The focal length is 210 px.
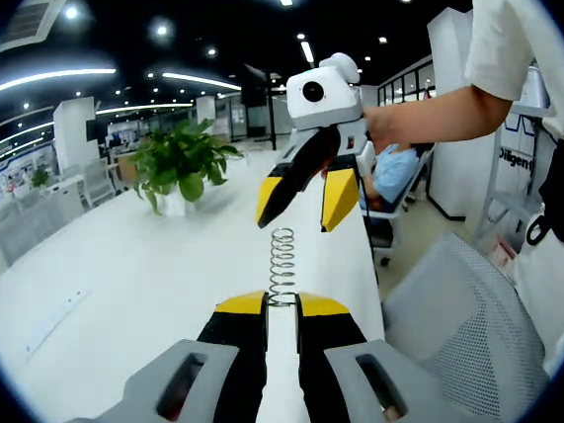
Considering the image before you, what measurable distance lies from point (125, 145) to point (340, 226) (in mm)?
6534

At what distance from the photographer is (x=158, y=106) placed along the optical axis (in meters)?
4.916

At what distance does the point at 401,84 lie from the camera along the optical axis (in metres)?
3.878

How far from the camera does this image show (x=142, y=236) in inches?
20.47

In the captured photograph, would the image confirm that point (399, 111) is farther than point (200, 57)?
No

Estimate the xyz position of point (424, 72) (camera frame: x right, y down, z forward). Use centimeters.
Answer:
(288.8, -273.4, 275.7)

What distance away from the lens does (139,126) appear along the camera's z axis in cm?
489.7

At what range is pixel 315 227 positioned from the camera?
551 millimetres

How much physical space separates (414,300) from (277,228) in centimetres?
38.3

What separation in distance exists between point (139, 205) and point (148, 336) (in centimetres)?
70.2

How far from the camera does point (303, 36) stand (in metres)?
3.092

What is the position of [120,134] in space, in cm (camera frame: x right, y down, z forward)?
(-473.3, -220.7, 449.5)

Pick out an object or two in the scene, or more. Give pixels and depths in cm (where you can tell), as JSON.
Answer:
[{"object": "spring", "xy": [282, 259]}, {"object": "potted plant", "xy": [180, 165], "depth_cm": 53.8}]

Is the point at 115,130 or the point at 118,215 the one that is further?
the point at 115,130

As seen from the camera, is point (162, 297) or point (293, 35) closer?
point (162, 297)

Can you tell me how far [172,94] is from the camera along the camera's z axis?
4.939 m

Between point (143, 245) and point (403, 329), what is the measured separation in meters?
0.612

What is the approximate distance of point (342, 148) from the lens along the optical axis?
6.99 inches
